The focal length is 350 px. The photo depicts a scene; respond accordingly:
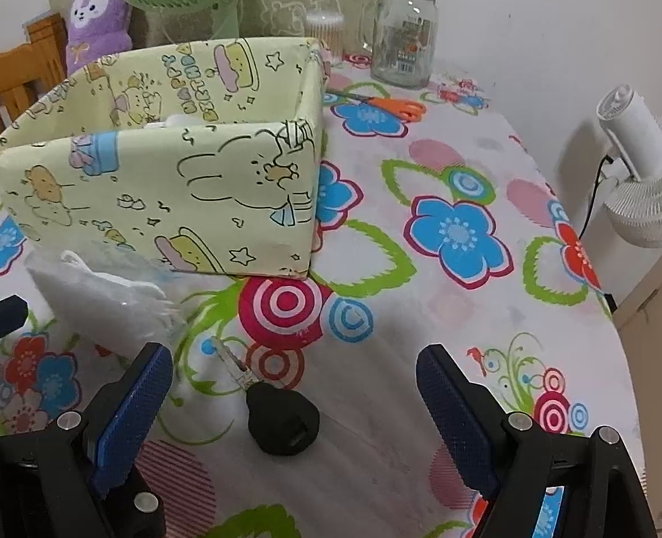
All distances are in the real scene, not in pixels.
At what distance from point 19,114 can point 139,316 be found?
784 millimetres

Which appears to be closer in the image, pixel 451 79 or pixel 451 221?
pixel 451 221

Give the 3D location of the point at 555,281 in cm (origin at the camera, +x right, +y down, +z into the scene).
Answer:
(16.1, 1.0, 21.3)

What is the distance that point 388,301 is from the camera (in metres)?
0.196

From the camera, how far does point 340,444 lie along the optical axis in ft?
0.476

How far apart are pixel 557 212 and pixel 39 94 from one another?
915 mm

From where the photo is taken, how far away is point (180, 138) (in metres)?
0.122

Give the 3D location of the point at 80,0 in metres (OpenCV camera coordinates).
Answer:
(-0.381, -0.425, 0.316)

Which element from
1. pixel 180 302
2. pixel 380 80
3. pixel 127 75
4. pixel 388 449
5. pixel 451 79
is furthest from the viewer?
pixel 451 79

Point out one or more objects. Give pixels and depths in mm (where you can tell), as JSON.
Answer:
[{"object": "white fan", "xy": [659, 184]}, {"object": "black car key", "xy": [282, 416], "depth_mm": 146}, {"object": "table", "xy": [494, 320], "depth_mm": 191}, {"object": "jar", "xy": [404, 36], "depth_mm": 341}]

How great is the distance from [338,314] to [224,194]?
3.42 inches

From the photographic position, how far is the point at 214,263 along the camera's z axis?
0.182m

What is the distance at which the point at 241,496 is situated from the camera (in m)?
0.126

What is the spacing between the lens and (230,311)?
18.5 cm

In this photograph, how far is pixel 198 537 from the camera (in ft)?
0.361

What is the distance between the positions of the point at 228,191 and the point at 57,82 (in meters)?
0.639

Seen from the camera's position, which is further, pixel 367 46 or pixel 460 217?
pixel 367 46

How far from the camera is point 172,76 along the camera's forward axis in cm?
22.8
